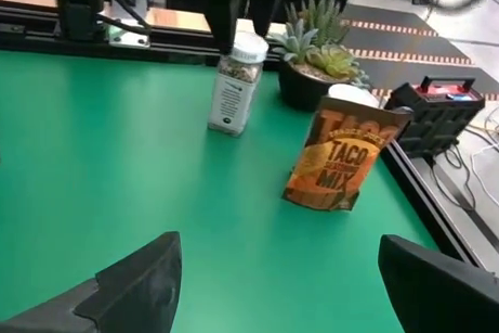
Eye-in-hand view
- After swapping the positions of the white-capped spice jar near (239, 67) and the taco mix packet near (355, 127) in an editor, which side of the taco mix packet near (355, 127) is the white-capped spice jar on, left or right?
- Right.
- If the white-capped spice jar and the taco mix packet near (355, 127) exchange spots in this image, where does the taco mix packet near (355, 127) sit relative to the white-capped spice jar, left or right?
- Left.
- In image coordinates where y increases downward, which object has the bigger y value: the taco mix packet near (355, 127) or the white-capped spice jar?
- The taco mix packet.
